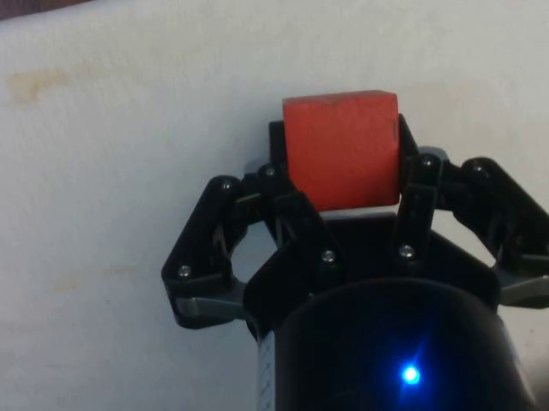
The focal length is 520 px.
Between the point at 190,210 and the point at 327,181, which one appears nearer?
the point at 327,181

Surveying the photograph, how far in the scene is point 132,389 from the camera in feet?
1.155

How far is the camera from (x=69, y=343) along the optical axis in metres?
0.342

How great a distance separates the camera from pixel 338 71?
29.9 centimetres

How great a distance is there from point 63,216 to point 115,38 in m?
0.110

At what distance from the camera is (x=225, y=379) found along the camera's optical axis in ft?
1.155

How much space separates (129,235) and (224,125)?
90mm

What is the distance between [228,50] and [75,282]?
0.562 feet

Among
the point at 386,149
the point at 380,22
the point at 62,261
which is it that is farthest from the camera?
the point at 62,261

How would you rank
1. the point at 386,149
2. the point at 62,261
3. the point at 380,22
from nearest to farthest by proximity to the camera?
the point at 386,149 < the point at 380,22 < the point at 62,261

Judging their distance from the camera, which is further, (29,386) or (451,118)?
(29,386)

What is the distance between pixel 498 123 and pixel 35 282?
299 mm

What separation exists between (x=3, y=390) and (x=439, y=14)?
36.1 cm

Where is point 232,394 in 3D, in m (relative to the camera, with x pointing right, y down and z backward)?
(-0.029, 0.122, -0.355)

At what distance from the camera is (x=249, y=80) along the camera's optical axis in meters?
0.298

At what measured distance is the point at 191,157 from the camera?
31.0 cm

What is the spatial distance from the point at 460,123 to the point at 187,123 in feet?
0.526

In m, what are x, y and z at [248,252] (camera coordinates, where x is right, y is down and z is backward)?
(-0.018, 0.024, -0.328)

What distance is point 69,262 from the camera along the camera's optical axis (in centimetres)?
32.6

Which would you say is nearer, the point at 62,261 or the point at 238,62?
the point at 238,62

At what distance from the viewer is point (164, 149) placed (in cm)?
30.8

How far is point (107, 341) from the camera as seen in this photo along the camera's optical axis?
34.2cm

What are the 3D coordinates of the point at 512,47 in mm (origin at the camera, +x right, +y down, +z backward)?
(134, -95, -299)
